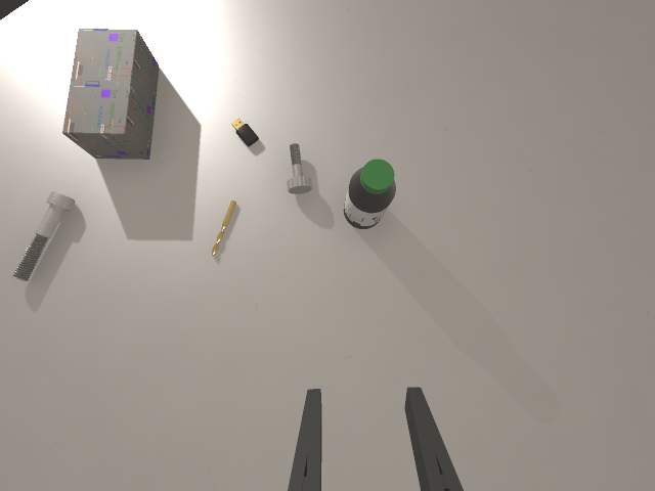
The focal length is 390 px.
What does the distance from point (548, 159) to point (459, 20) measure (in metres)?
0.22

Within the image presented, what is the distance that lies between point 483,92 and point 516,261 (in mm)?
223

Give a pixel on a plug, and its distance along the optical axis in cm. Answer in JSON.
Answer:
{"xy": [245, 132], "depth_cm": 47.6}

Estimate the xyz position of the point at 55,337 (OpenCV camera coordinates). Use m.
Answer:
(-0.299, 0.101, 0.430)

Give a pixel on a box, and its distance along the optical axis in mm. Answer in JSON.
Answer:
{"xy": [112, 94], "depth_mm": 421}

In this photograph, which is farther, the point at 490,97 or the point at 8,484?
the point at 490,97

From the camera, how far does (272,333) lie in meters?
0.44

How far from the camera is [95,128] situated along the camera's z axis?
412 millimetres

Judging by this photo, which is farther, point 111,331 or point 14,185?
point 14,185

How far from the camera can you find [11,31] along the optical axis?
50.4 cm

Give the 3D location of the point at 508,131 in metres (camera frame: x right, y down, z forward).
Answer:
(0.230, -0.145, 0.498)

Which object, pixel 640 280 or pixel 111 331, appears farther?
pixel 640 280

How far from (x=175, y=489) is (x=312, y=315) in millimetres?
225

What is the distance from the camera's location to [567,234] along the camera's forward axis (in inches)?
18.62

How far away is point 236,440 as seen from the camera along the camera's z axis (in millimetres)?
414

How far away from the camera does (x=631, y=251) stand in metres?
0.47

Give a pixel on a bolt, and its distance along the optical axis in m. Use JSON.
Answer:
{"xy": [299, 181], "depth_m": 0.446}

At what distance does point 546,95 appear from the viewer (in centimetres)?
51.1

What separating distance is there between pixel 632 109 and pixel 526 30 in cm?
17.4

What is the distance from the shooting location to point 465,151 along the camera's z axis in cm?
49.1

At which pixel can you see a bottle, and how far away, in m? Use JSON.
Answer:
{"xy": [369, 193], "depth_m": 0.372}
